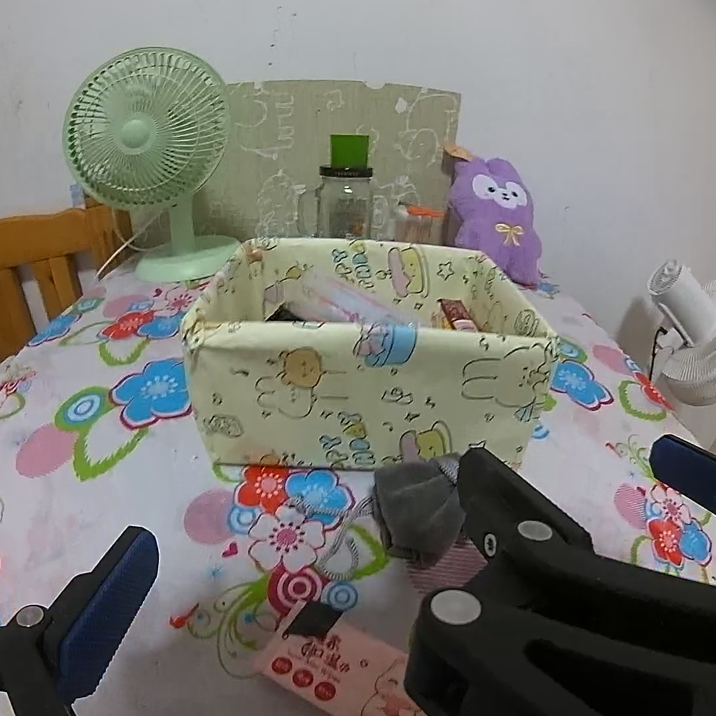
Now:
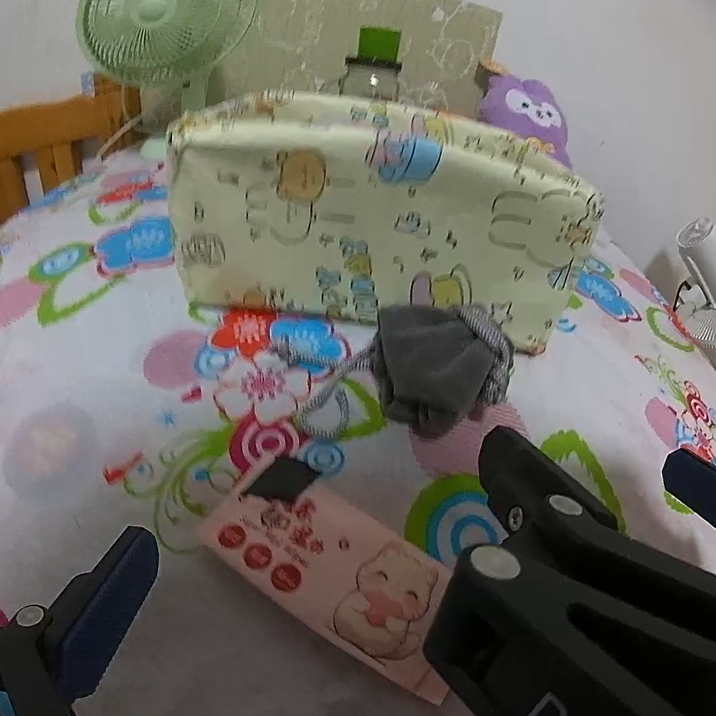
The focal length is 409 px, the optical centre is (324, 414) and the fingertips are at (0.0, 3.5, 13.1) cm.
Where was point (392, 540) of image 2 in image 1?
[400, 657]
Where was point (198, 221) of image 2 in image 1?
[217, 404]
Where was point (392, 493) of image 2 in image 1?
[397, 618]
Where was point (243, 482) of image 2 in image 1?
[284, 624]
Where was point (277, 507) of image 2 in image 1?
[313, 641]
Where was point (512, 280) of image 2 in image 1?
[485, 422]
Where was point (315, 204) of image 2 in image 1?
[314, 388]
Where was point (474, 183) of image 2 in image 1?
[446, 356]
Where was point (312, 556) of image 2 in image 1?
[341, 674]
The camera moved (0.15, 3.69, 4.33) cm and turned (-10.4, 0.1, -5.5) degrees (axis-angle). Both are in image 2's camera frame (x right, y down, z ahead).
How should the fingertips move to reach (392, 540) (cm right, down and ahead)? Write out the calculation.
Match in image 1: (400, 657)
Lens distortion: too large to triangulate
Depth by eye ≈ 11.8 cm
Right of the camera ≈ 2.1 cm
Down from the camera ≈ 3.8 cm
From the fingertips = (right, down, depth) - fingertips = (2.1, 3.8, 11.8) - (0.0, 3.5, 13.1) = (2.1, 0.3, -1.3) cm
Between the fingers? maybe
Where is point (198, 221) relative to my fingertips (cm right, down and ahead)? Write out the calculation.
Match in image 1: (217, 404)
Lens distortion: too large to triangulate
Depth by eye ≈ 15.7 cm
Right of the camera ≈ -5.5 cm
Down from the camera ≈ -8.4 cm
From the fingertips = (right, down, depth) - fingertips = (-5.5, -8.4, 15.7) - (0.0, 3.5, 13.1) = (-5.5, -11.9, 2.6) cm
Between the fingers? no
